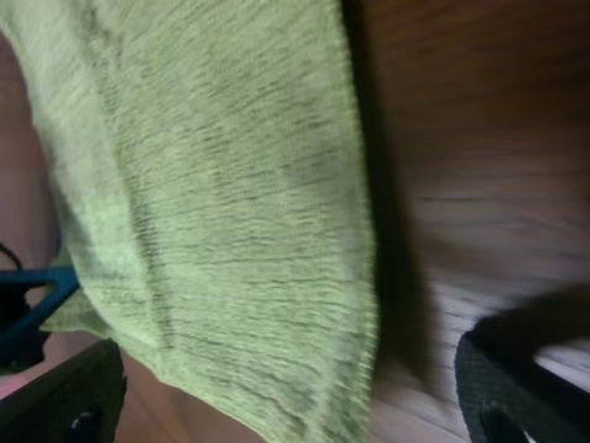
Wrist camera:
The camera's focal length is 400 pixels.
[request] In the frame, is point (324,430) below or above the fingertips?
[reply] In the frame, point (324,430) is below the fingertips.
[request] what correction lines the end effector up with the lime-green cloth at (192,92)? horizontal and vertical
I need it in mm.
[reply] About 35 millimetres left and 52 millimetres up.
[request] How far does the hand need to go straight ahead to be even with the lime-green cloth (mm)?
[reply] The lime-green cloth: 84 millimetres.
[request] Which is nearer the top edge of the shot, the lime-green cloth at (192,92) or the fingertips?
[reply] The lime-green cloth at (192,92) is closer to the top edge than the fingertips.
